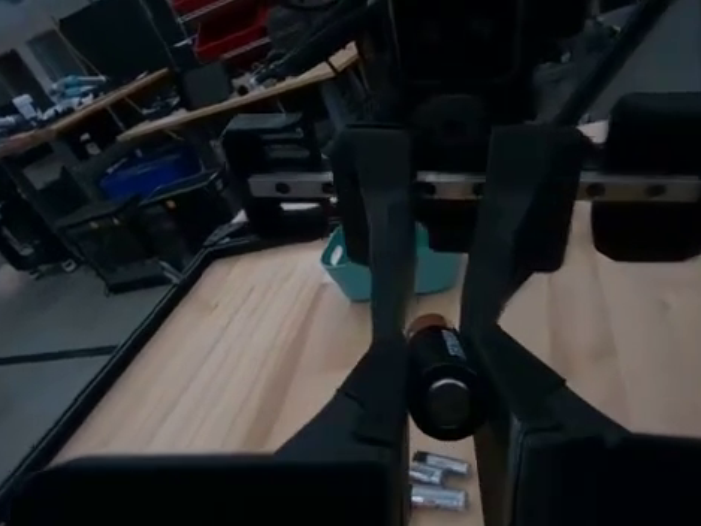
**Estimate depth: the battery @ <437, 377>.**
0.08 m.

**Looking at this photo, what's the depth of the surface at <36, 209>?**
3.56 m.

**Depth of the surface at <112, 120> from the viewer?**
3.58 m.

